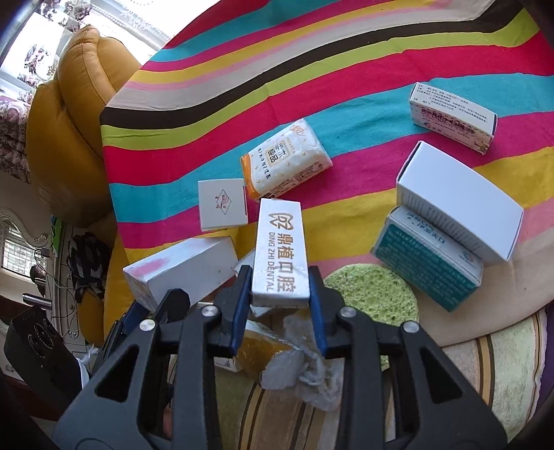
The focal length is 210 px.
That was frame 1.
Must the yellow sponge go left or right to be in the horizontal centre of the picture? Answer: Left.
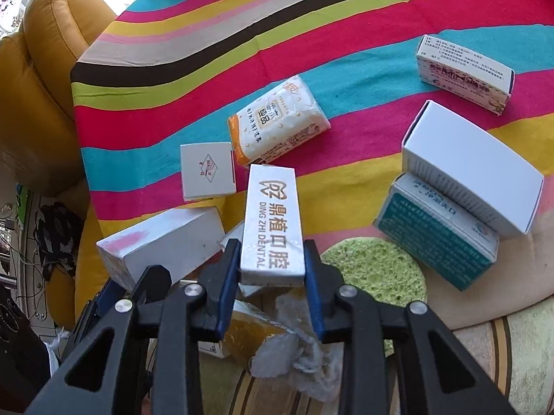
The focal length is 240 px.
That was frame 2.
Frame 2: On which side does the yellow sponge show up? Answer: Right.
